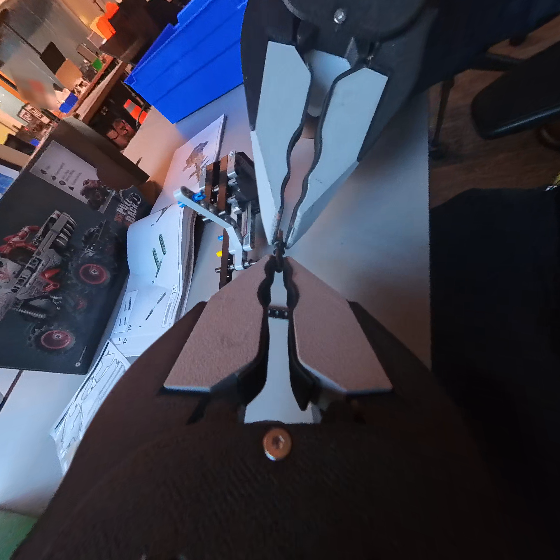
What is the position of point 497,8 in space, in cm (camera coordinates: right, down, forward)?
(16.0, -20.0, 17.3)

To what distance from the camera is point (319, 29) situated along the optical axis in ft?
0.38

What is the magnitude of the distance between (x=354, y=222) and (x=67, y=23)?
7372 millimetres

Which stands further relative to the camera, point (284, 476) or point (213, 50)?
point (213, 50)

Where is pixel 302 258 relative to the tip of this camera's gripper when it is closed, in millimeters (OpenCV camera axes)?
(18, -3, 39)

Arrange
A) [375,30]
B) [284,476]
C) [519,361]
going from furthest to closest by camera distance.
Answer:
[519,361], [375,30], [284,476]

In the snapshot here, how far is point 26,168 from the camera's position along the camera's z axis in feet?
0.86

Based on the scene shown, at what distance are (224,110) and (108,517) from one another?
507 mm

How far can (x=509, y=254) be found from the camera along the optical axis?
23.6 centimetres

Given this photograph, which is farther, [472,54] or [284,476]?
[472,54]

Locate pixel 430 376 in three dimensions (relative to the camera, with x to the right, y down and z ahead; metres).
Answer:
(0.043, 0.028, 0.067)

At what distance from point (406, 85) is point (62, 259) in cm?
36.8

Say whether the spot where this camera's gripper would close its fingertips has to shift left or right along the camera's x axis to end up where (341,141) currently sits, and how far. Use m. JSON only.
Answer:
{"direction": "right", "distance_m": 0.034}

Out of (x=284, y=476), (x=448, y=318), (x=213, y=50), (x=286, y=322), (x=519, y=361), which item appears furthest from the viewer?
(x=213, y=50)

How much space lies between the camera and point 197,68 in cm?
40.5

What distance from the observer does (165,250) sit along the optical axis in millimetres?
273

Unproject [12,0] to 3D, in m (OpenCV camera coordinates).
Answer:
(-4.343, -4.538, 3.817)

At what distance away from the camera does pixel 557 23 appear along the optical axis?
95.6cm

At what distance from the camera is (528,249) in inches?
9.01

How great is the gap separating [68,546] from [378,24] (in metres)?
0.20

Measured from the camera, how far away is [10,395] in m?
0.38

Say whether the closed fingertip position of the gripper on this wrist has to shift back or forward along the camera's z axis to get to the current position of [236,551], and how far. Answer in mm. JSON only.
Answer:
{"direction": "back", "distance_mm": 115}

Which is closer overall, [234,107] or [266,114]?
[266,114]

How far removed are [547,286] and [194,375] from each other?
30.0cm

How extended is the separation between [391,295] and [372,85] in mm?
114

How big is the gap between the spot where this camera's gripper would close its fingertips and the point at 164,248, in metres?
0.18

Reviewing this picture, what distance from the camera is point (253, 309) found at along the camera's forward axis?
0.09 meters
